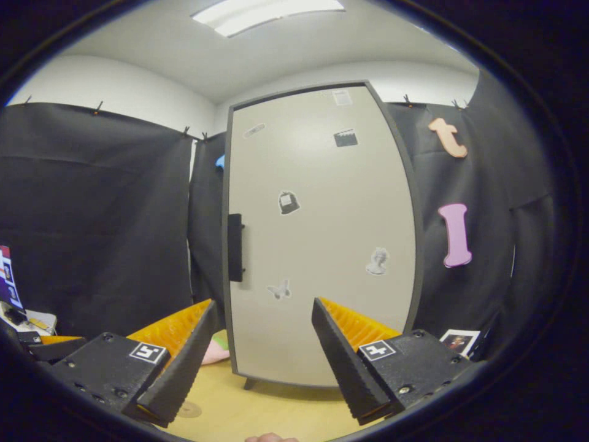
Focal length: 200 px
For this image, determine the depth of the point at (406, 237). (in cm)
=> 29.0 cm
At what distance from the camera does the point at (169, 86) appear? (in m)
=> 1.266 m
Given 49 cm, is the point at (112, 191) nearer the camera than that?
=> no
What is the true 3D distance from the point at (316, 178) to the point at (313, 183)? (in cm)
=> 1.3 cm
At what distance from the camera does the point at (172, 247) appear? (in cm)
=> 97.7 cm
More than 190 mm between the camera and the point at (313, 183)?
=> yes
